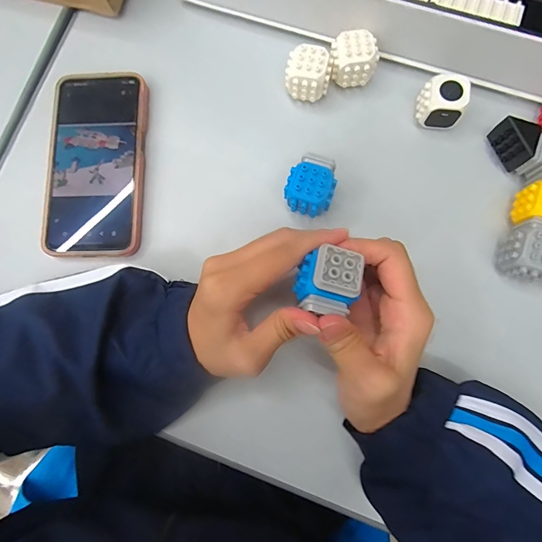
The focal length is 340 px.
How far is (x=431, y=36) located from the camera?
0.279 m

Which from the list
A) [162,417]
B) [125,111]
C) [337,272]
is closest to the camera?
[337,272]

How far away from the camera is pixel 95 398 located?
23.6cm

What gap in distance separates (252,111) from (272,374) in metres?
0.232

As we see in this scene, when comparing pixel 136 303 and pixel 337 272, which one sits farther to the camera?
pixel 136 303

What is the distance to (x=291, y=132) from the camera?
313 mm

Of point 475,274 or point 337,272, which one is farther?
point 475,274

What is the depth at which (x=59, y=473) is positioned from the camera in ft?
1.375

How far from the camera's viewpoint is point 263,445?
0.269 metres

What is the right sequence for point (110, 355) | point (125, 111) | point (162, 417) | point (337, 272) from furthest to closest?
1. point (125, 111)
2. point (162, 417)
3. point (110, 355)
4. point (337, 272)

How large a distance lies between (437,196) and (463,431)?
0.620 feet

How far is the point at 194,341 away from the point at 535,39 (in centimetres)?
32.9

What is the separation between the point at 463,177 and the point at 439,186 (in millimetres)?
21

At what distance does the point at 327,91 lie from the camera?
310mm

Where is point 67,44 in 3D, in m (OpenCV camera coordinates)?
(-0.200, -0.223, 0.339)

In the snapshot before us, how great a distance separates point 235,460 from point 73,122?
0.322 meters

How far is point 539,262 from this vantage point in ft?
0.816

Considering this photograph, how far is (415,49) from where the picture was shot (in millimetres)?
290

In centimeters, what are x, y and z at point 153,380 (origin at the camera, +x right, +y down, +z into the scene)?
(-8.0, 7.4, 23.3)

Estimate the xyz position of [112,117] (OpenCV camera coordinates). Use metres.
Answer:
(-0.142, -0.137, 0.308)

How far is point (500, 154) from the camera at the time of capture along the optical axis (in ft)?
0.940

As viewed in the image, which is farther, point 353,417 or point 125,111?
point 125,111

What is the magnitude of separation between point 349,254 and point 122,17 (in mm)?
337
